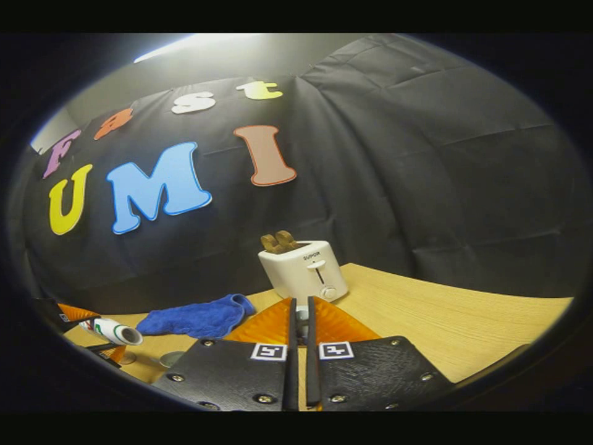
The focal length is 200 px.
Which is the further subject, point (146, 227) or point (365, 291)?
point (146, 227)

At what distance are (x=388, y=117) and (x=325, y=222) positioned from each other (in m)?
0.415

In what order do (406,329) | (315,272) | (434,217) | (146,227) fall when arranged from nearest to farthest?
(406,329), (315,272), (434,217), (146,227)

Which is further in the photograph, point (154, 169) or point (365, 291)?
point (154, 169)

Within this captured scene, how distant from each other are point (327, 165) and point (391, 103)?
305mm

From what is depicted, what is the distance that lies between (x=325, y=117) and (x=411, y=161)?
0.320 meters

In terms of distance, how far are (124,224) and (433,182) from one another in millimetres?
875

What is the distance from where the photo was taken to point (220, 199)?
1.769 ft

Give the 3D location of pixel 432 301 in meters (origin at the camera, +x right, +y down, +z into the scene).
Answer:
(0.227, 0.136, 0.253)

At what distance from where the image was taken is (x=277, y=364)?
2.22 inches

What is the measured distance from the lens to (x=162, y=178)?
0.491m

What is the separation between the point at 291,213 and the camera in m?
0.606

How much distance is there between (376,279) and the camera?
1.419 feet

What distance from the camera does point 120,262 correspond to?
46.1 centimetres

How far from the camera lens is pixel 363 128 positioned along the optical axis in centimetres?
51.7

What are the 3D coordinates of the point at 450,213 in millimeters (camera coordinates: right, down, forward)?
(374, -36, 391)

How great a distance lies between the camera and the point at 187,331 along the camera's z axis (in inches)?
14.06

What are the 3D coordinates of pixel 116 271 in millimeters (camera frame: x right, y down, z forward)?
(-600, 167, 456)

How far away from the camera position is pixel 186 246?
52.1cm

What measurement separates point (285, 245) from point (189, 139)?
0.479 m

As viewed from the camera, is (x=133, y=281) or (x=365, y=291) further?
(x=133, y=281)

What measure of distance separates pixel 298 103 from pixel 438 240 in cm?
67.1

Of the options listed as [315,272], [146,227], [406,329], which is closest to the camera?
[406,329]
